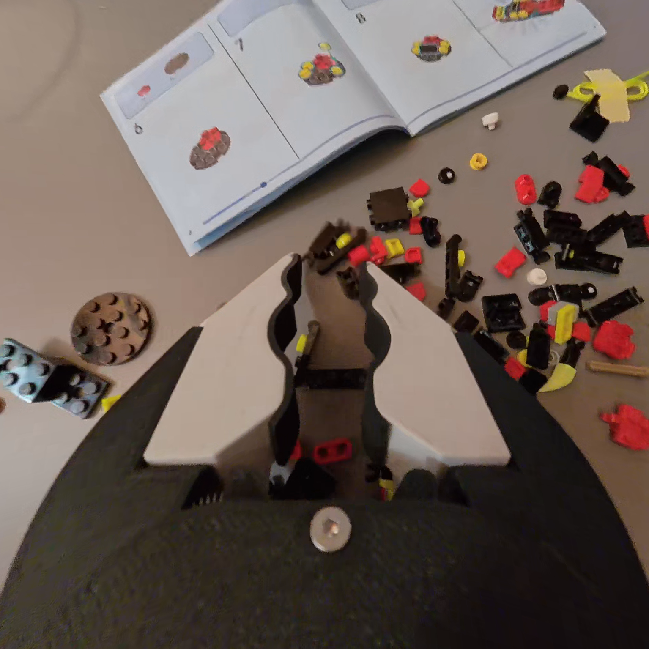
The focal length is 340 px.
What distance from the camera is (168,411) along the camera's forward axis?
0.247 feet

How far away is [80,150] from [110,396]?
0.121 m

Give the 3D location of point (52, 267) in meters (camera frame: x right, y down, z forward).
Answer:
(-0.123, -0.027, 0.158)

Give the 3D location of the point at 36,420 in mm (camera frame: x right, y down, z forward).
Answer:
(-117, 38, 148)

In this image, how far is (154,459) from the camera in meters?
0.067

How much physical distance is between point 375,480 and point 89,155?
0.659 feet

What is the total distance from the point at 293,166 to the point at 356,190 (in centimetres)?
3.5

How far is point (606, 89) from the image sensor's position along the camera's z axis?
169mm

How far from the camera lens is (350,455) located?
0.480ft

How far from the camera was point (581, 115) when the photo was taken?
0.526ft

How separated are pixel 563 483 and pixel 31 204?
8.82 inches

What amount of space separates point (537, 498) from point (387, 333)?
1.97 inches

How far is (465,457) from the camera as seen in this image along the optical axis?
6.5cm

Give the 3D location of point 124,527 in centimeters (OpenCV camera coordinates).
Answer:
(-3.1, 3.1, 5.8)

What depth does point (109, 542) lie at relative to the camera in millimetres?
56

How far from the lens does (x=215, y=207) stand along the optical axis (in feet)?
0.495

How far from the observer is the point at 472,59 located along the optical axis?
0.564 ft
